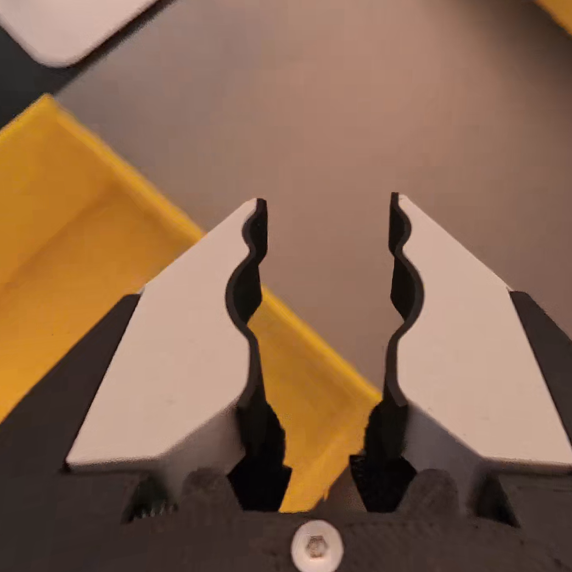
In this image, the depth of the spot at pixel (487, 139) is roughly 14.0 inches.
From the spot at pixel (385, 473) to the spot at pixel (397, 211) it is 10.4 inches.
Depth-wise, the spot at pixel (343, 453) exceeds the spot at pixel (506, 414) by 8.7 inches.
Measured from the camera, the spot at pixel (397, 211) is 4.7 inches away.
